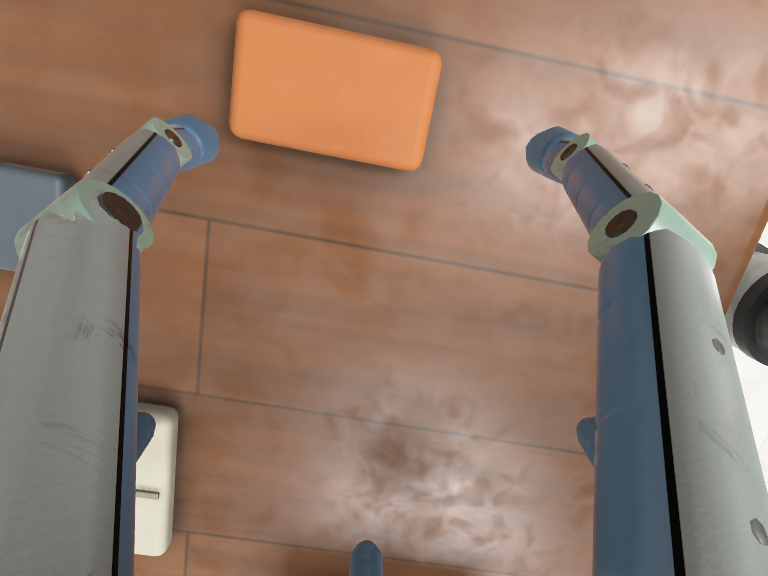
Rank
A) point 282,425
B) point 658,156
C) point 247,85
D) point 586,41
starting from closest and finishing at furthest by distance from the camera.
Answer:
point 247,85
point 586,41
point 658,156
point 282,425

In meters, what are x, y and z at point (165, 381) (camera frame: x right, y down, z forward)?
(-0.170, 0.073, 0.330)

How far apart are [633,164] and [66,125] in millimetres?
376

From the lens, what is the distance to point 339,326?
31.9 centimetres

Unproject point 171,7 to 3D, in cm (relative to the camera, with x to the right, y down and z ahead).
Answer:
(-12.8, -17.0, 25.6)

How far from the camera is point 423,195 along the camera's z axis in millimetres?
291

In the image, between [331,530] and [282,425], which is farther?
[331,530]

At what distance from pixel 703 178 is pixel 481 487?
0.956 feet

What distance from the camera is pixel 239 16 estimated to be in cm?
23.6

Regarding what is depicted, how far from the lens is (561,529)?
1.247 feet

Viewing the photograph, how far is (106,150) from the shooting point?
11.01 inches

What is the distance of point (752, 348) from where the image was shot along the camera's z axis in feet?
1.57

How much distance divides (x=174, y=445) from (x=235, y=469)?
0.177 ft

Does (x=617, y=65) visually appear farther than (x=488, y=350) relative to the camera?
No

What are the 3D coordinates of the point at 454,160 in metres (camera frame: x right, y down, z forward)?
(0.047, -0.086, 0.285)

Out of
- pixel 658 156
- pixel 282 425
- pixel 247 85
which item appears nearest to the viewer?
pixel 247 85

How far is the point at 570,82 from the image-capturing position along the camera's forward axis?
272mm

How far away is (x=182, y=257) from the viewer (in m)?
0.30

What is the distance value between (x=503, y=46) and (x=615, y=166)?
21.8cm

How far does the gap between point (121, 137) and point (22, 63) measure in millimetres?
69

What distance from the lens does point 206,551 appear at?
38.1cm

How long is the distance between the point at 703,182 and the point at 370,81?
0.24 metres

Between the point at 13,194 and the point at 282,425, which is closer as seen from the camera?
the point at 13,194
